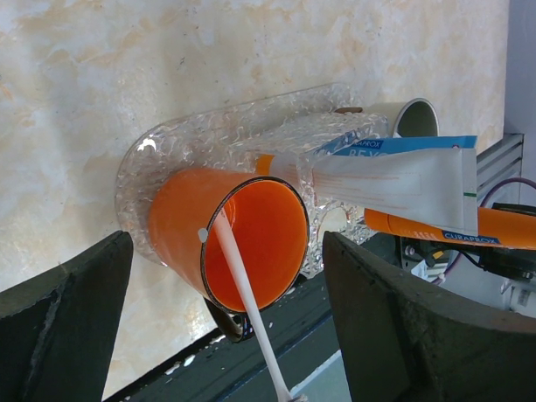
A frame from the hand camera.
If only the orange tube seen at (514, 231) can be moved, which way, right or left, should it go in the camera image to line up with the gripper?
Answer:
left
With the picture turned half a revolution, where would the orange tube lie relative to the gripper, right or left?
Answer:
left
